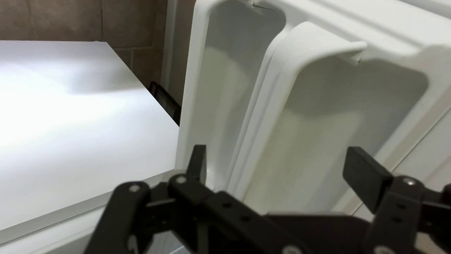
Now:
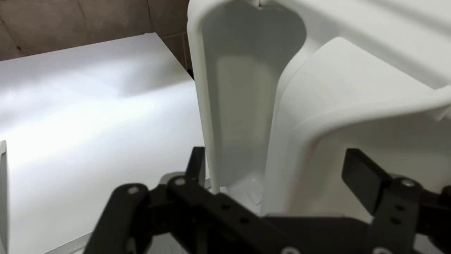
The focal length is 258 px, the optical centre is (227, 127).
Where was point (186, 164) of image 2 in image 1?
[141, 158]
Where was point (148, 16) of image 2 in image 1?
[101, 26]
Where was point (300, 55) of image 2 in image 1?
[281, 33]
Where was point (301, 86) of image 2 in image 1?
[286, 46]
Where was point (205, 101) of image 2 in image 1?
[194, 77]
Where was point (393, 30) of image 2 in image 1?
[337, 17]
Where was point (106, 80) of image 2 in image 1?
[53, 76]
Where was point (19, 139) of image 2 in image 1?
out of view
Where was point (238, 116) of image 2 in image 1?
[207, 103]
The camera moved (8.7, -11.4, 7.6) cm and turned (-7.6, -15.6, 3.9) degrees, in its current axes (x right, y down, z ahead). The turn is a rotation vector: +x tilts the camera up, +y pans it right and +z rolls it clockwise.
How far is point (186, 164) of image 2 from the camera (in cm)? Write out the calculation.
Same point in image 1: (141, 158)
Lens distortion: small
Without the rotation = (141, 158) rotated by (7.6, 15.6, -3.9) degrees = (216, 126)
Shift in y = 126 − 164 = -38 px
Pixels from centre = 126 − 127 = -1 px
Depth = (focal length × move down − pixels from centre × move ahead) / shift = (258 × (-11.4) − (-1) × 7.6) / (-38) = (-2941.2 − (-7.6)) / (-38) = -2933.6 / (-38) = 77.2 cm
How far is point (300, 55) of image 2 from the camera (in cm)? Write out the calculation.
Same point in image 1: (281, 33)
Lens distortion: small
Without the rotation = (281, 33) rotated by (7.6, 15.6, -3.9) degrees = (358, -27)
Shift in y = -27 − 55 = -82 px
Pixels from centre = -27 − 127 = -154 px
Depth = (focal length × move down − pixels from centre × move ahead) / shift = (258 × (-11.4) − (-154) × 7.6) / (-82) = (-2941.2 − (-1170.4)) / (-82) = -1770.8 / (-82) = 21.6 cm
